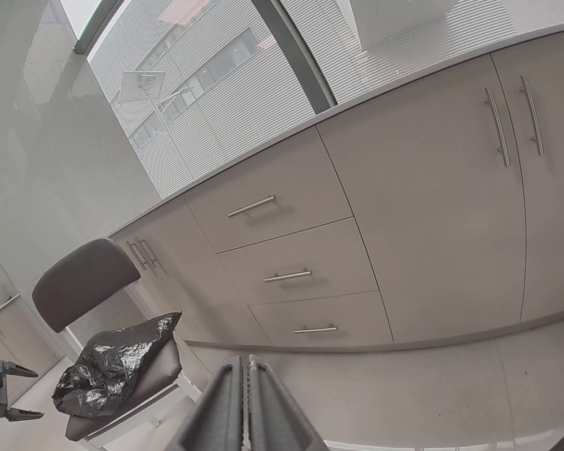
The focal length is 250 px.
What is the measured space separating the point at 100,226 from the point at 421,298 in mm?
1458

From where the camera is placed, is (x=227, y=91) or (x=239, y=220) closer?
(x=239, y=220)

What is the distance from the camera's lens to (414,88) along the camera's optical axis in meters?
0.410

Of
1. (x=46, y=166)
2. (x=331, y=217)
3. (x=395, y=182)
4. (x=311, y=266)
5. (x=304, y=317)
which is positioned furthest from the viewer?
(x=46, y=166)

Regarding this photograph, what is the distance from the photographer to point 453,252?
525mm

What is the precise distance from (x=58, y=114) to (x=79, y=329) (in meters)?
1.211

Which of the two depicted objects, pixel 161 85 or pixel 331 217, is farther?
pixel 161 85

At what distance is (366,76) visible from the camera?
0.816 metres

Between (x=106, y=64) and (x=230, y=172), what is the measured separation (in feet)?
4.589

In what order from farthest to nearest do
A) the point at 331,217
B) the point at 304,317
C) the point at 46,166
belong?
1. the point at 46,166
2. the point at 304,317
3. the point at 331,217

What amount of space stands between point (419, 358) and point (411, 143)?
0.675 m

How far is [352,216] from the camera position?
57.3 cm

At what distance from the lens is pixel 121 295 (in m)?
1.141

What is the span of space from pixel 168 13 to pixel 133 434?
78.37 inches

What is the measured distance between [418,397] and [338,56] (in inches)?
44.80

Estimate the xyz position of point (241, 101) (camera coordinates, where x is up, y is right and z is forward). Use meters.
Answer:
(0.547, -0.165, 1.015)

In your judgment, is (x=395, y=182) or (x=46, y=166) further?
(x=46, y=166)

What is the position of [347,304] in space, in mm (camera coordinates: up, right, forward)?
(-225, 191, 699)

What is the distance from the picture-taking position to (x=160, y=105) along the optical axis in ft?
3.830

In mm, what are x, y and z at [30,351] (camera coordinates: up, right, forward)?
(-1194, -2275, 1410)

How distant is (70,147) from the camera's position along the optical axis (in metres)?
1.051

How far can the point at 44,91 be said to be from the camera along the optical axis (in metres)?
0.924

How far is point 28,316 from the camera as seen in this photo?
1.484 m
